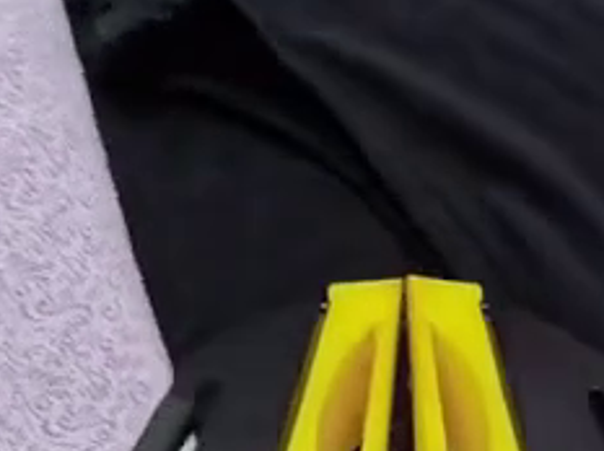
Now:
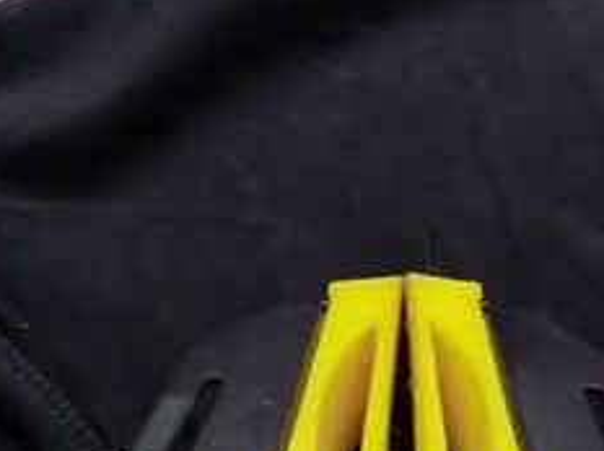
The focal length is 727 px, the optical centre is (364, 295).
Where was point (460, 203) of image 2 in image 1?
[541, 3]
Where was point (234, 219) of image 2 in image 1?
[408, 8]
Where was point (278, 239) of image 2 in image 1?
[438, 22]
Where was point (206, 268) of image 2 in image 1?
[397, 39]
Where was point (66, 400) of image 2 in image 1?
[323, 123]
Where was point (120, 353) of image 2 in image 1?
[353, 93]
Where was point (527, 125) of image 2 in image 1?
out of view
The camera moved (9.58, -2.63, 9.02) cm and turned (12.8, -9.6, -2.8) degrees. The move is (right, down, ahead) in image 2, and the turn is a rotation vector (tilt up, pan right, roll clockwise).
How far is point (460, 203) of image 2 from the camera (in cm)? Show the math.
Match in image 1: (541, 3)
Lens distortion: too large to triangulate
Depth by eye ≈ 18.1 cm
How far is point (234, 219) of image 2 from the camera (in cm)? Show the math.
Match in image 1: (408, 8)
Lens distortion: too large to triangulate
Depth by eye ≈ 17.6 cm
